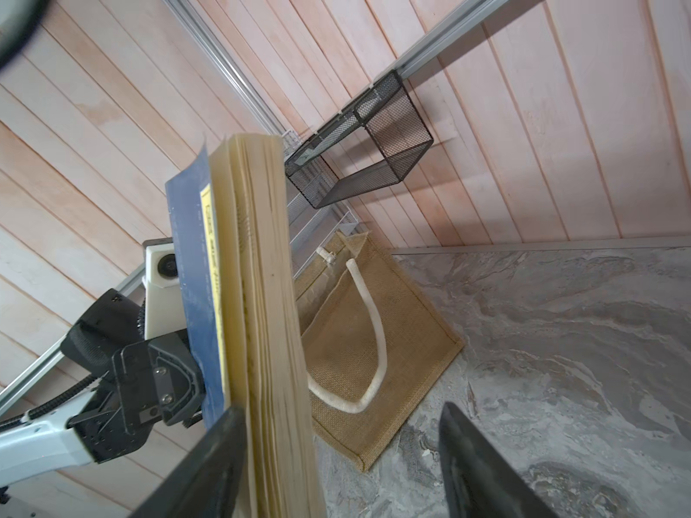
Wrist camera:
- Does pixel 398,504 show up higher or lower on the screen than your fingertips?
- In the photo, pixel 398,504 appears lower than the fingertips.
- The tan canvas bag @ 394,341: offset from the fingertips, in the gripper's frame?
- The fingertips will meet the tan canvas bag @ 394,341 after a gripper-frame move of 7.4 centimeters to the right, 22.5 centimeters down and 28.6 centimeters forward.
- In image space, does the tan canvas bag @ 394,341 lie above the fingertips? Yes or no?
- Yes.
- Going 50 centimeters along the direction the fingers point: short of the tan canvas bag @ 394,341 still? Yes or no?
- no
